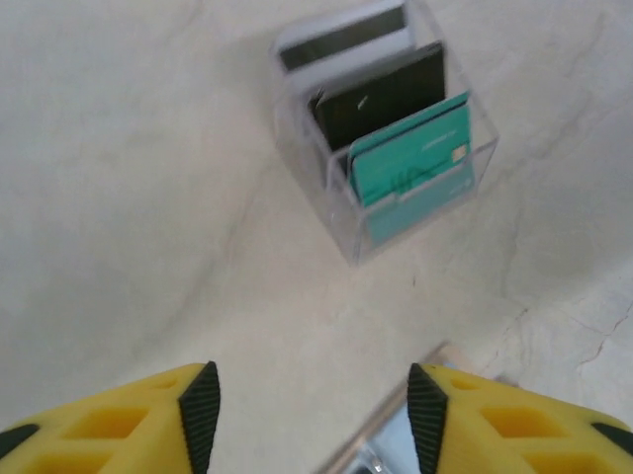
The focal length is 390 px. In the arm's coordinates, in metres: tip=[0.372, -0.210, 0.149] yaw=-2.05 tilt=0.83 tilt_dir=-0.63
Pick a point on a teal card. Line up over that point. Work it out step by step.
Teal card: at (403, 155)
Where the gripper would land: (275, 386)
Offset right in the image ~ 0.067 m
Offset up in the image ~ 0.121 m
Image right, in the arm's axes = (cos(yaw), sin(yaw)) = (cos(-2.05), sin(-2.05)) = (-0.461, -0.887)
Image up, in the arm's axes = (-sin(yaw), cos(yaw)) = (0.887, -0.461)
Move = offset right * image right + offset up * image up = 0.067 * (-0.461, -0.887) + 0.121 * (0.887, -0.461) = (0.076, -0.115) m
New position = tip + move = (0.372, -0.210) + (0.076, -0.115) = (0.448, -0.325) m
Length of the move = sqrt(0.076**2 + (-0.115)**2) = 0.138 m
Lined up already (within 0.02 m)? 0.138 >= 0.02, so no
